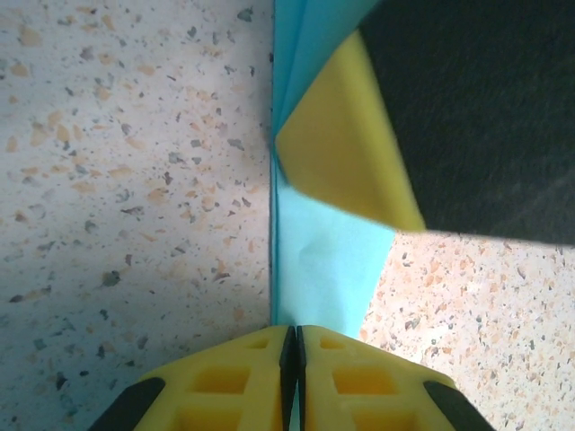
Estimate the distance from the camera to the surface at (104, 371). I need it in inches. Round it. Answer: Around 3 in
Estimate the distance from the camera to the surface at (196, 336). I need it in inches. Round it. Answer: Around 3 in
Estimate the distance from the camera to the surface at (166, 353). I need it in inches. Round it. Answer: Around 3 in
